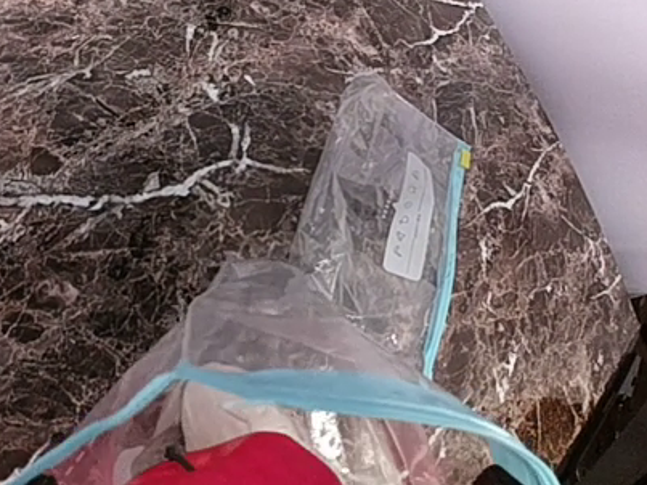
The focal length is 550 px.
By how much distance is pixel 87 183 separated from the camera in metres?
0.261

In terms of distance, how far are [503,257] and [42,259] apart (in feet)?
1.141

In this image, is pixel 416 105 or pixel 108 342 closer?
pixel 108 342

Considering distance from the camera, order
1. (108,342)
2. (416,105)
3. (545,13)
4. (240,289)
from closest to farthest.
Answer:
1. (108,342)
2. (240,289)
3. (416,105)
4. (545,13)

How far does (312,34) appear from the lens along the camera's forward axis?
0.387 meters

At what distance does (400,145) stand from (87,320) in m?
0.242

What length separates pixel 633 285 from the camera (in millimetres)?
638

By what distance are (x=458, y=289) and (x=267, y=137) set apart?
0.178 meters

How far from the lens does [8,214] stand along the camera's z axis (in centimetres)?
23.3

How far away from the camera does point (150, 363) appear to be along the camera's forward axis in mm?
248

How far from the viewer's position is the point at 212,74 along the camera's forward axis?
0.325 metres

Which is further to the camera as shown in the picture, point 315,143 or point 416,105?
point 416,105

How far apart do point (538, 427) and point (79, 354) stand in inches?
13.98

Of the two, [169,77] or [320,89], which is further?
[320,89]

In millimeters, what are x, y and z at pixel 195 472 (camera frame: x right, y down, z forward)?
(-32, 61, 134)

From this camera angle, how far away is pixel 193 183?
0.297 m

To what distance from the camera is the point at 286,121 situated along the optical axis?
0.348 m

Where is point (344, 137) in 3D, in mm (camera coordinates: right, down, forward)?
(14, -68, 352)

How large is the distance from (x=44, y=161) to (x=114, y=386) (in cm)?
11.8

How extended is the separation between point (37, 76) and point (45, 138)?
0.126 feet

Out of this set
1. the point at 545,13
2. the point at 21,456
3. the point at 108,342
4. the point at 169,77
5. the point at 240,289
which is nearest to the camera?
the point at 21,456

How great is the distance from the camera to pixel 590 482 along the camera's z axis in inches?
3.99

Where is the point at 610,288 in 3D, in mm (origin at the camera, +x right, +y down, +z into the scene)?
(315, 52, 548)
